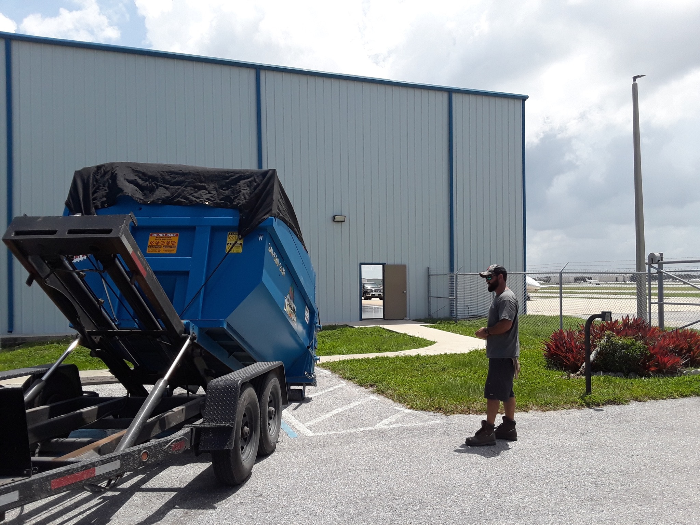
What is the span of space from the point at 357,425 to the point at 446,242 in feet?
55.1

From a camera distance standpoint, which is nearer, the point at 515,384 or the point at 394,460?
the point at 394,460

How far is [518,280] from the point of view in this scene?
901 inches

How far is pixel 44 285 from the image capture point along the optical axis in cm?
427

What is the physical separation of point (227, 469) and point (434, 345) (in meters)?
10.4

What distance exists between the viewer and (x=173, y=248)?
5.57m

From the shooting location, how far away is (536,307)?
29.6 metres

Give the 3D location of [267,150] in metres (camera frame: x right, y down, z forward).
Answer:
(-3.13, -4.23, 20.12)

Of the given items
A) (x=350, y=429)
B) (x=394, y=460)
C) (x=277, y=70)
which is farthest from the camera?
(x=277, y=70)

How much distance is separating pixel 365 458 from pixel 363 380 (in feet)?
13.2

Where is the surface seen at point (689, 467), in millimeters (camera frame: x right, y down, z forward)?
(3156, 1903, 4945)

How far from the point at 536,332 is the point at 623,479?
12.2 meters

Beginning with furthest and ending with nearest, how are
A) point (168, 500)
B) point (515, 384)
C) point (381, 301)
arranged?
point (381, 301) > point (515, 384) > point (168, 500)

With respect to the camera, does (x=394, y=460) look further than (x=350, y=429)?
No

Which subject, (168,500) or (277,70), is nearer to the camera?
(168,500)

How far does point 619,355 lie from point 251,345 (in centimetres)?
684

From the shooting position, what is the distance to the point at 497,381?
18.7 ft

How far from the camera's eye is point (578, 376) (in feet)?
30.4

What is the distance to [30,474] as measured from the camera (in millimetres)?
3232

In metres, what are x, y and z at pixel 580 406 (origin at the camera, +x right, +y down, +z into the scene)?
(3.17, 1.99, 7.31)

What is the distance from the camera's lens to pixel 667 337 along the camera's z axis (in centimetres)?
995

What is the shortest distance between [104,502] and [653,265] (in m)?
12.5

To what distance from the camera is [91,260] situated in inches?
201
